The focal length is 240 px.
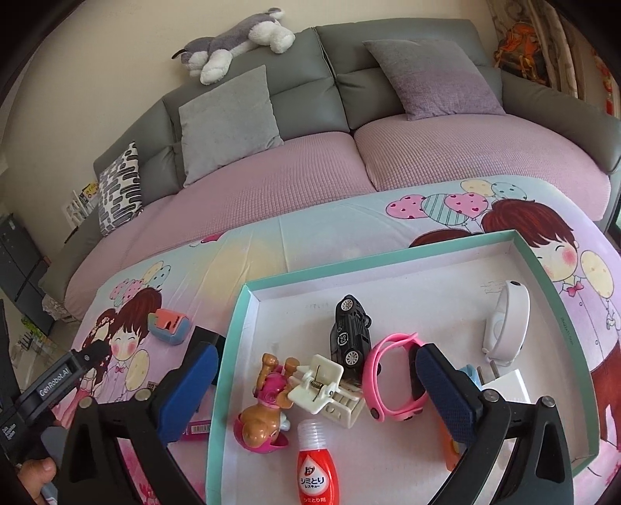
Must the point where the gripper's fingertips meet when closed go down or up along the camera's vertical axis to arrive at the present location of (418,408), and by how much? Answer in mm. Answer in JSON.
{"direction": "down", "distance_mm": 49}

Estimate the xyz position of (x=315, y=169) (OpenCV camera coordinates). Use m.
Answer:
(0.002, -0.233, 0.495)

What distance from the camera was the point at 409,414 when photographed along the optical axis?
0.125 meters

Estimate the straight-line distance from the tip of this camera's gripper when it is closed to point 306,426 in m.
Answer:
0.070

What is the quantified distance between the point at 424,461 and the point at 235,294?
263mm

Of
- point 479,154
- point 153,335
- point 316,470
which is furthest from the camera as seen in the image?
point 479,154

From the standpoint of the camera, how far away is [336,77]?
0.701 meters

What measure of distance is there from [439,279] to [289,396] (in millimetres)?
167

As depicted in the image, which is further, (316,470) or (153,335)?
(153,335)

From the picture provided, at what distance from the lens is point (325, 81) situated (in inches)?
27.91

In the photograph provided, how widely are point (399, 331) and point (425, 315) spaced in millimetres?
27

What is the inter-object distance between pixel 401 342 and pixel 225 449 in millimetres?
164

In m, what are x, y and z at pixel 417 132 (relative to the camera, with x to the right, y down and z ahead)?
(0.256, -0.355, 0.483)

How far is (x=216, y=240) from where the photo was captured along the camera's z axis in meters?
0.393

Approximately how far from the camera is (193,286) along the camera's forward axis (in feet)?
1.050

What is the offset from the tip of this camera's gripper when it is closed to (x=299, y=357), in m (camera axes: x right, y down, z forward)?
(-0.015, 0.036, 0.071)

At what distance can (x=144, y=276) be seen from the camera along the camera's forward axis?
403mm

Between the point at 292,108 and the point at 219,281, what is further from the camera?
the point at 292,108

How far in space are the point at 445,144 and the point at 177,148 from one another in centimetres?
109.4

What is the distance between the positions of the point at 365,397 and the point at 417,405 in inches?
1.38

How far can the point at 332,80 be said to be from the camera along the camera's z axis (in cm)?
71.0

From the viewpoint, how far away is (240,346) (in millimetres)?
212

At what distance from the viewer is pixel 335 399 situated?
136mm

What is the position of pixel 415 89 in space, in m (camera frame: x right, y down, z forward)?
(0.313, -0.579, 0.531)

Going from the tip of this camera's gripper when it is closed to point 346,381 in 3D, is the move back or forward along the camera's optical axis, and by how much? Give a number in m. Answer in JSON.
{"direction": "forward", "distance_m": 0.019}

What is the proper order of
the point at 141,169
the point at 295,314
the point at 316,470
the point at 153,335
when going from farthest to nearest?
the point at 141,169, the point at 153,335, the point at 295,314, the point at 316,470
